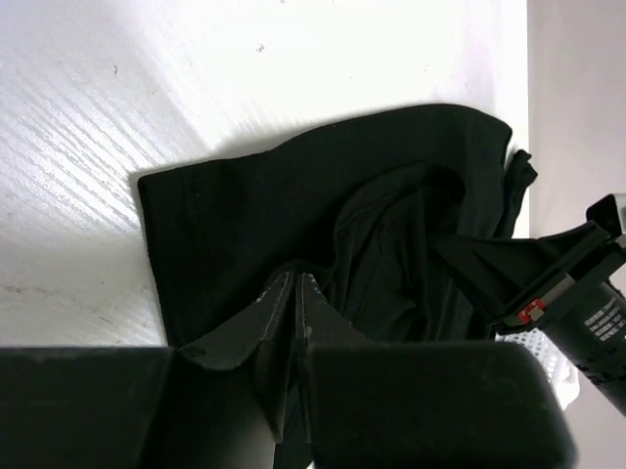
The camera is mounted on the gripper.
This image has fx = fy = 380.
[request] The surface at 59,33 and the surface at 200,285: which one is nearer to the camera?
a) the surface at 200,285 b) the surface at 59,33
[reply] b
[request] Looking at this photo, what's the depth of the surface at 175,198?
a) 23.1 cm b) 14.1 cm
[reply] b
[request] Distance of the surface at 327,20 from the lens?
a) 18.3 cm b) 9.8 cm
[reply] a
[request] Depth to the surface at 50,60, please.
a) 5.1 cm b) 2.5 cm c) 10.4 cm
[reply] c
